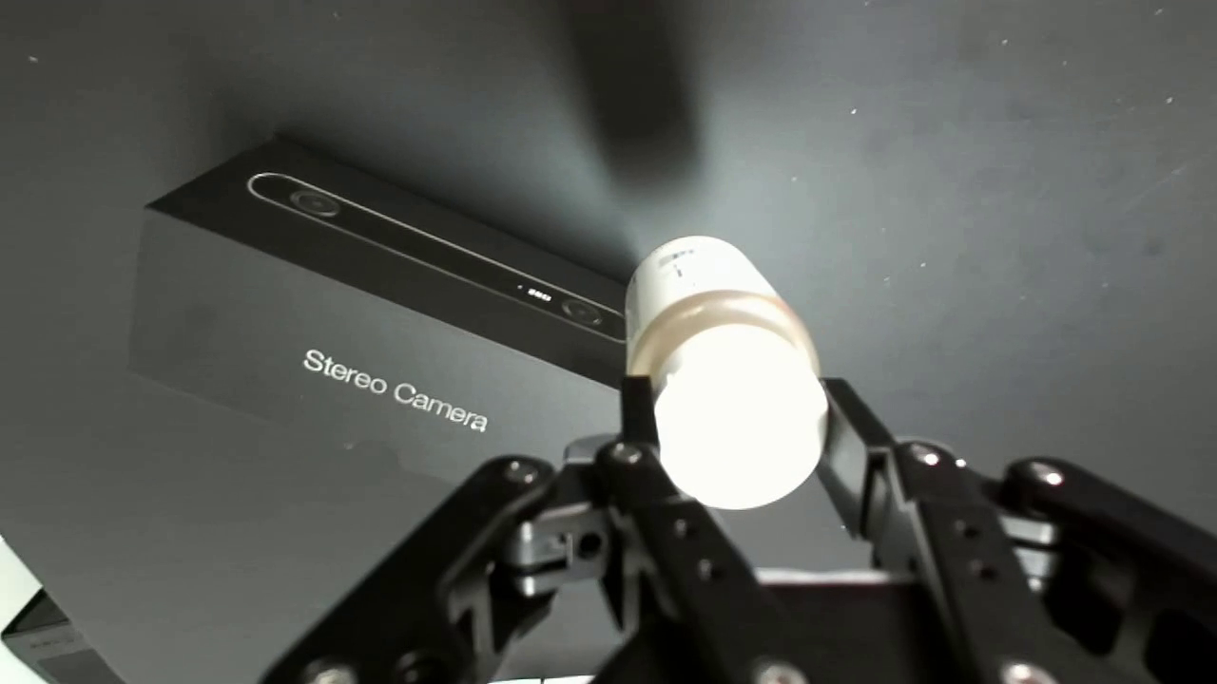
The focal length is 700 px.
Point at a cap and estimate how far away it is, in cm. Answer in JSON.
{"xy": [741, 427], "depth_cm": 16.1}
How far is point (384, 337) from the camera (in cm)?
26.3
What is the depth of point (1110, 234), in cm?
34.3
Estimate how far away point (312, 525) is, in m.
0.456
